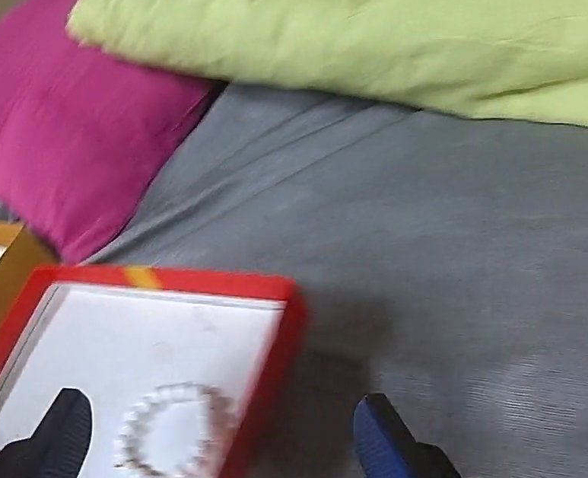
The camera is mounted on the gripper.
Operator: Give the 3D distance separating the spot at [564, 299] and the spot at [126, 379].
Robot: About 25.7 centimeters.
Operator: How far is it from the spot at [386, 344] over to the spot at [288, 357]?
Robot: About 5.1 centimeters.
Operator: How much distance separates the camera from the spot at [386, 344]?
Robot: About 23.4 centimeters.
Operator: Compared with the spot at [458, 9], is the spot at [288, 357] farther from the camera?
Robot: Nope.
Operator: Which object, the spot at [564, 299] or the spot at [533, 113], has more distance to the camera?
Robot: The spot at [533, 113].
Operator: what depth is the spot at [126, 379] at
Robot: About 26.9 centimeters.
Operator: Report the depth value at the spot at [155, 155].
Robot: About 44.5 centimeters.
